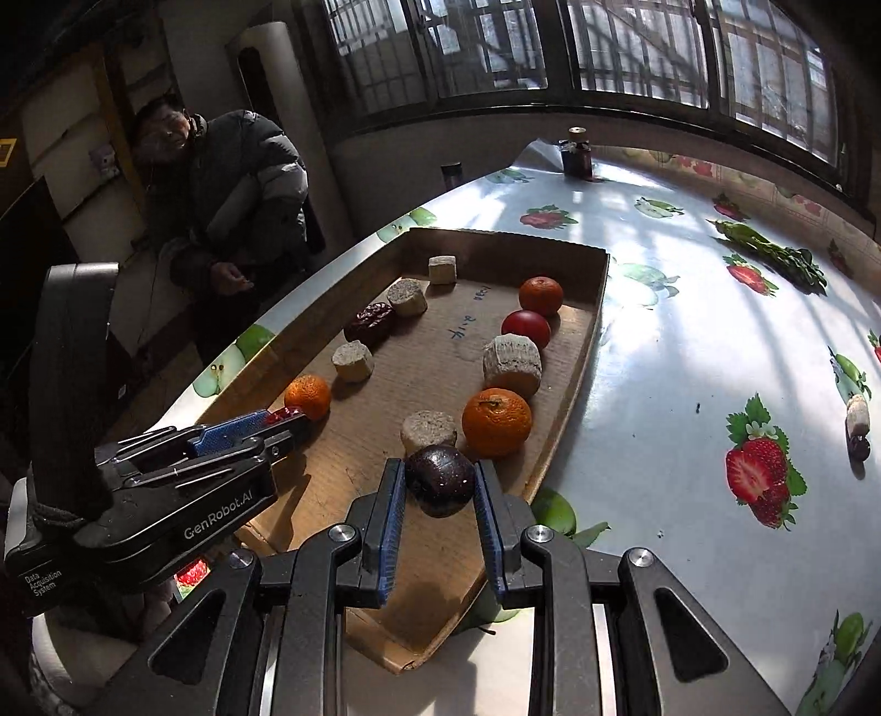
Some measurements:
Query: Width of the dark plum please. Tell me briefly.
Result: Around 0.024 m, I'd say.
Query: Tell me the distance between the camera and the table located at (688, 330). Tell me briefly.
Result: Looks like 0.209 m.
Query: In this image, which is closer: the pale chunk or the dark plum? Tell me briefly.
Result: Closer: the dark plum
